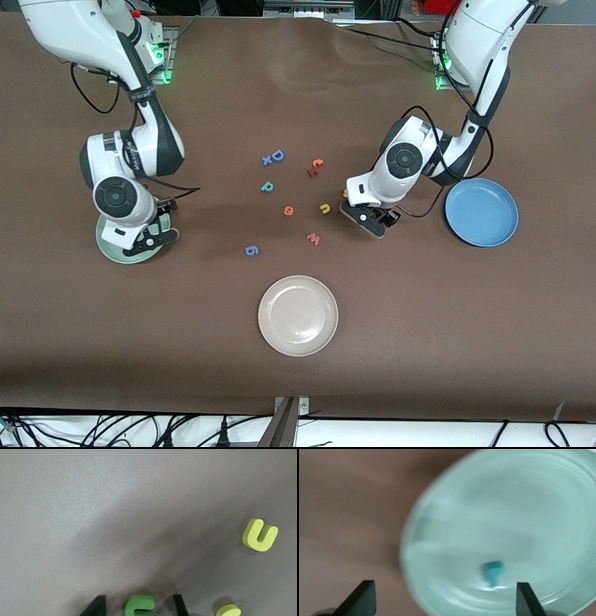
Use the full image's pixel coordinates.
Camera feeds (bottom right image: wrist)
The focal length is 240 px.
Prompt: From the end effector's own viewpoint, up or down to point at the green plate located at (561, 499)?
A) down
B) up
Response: B

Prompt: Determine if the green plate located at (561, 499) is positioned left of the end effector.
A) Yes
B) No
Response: B

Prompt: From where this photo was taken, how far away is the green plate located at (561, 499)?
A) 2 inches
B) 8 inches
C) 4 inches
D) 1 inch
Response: B

